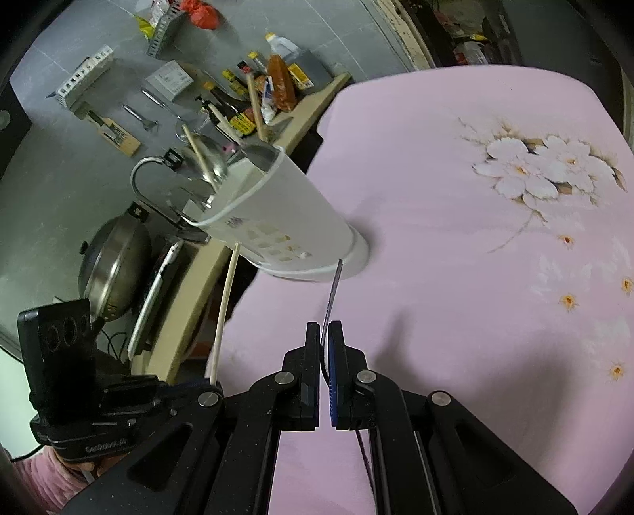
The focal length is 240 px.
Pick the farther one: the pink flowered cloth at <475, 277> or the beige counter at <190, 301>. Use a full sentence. Between the pink flowered cloth at <475, 277> and the beige counter at <190, 301>, the greater distance from the camera belongs to the beige counter.
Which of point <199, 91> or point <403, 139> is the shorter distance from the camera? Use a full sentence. Of point <199, 91> and point <403, 139>, the lower depth value goes to point <403, 139>.
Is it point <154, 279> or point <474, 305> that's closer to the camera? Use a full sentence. Looking at point <154, 279> and point <474, 305>, what sits nearer the lens is point <474, 305>.
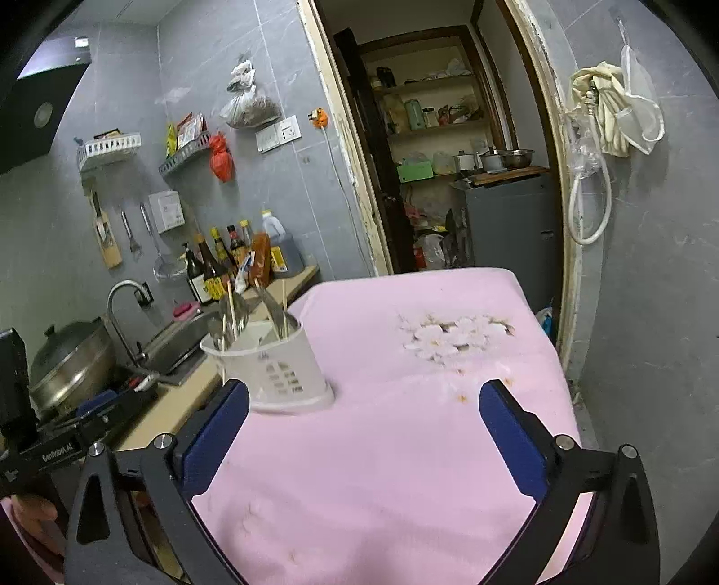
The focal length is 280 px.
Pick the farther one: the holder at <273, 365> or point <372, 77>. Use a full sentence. Between the holder at <273, 365> and point <372, 77>, the greater distance from the camera belongs to point <372, 77>.
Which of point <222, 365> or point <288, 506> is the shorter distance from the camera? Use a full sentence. Of point <222, 365> and point <288, 506>, the lower depth value goes to point <288, 506>.
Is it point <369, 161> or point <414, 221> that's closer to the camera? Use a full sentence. Looking at point <369, 161> and point <414, 221>, what sits nearer the lens is point <369, 161>.
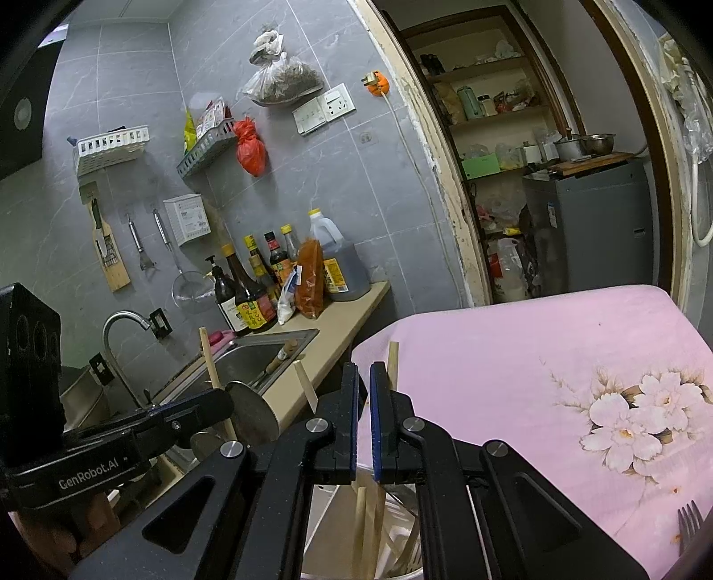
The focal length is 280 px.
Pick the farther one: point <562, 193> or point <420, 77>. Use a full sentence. Between point <562, 193> and point <420, 77>, the greater distance from the camera belongs to point <562, 193>.
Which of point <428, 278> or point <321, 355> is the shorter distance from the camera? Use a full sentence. Of point <428, 278> and point <321, 355>, the lower depth value goes to point <321, 355>.
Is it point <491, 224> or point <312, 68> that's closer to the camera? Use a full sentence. Looking at point <491, 224> and point <312, 68>, what sits nearer the lens is point <312, 68>.
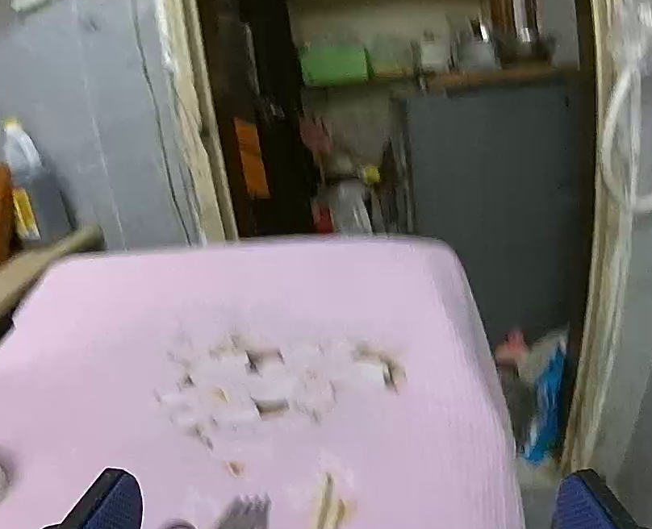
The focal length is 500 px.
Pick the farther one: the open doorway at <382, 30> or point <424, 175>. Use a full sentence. Between the open doorway at <382, 30> and point <424, 175>, the greater distance from the camera belongs to the open doorway at <382, 30>.
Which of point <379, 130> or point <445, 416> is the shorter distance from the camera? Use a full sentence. Of point <379, 130> and point <445, 416>, the lower depth value goes to point <445, 416>.
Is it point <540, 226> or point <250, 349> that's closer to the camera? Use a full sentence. Looking at point <540, 226> and point <250, 349>, what sits nearer the lens is point <250, 349>.
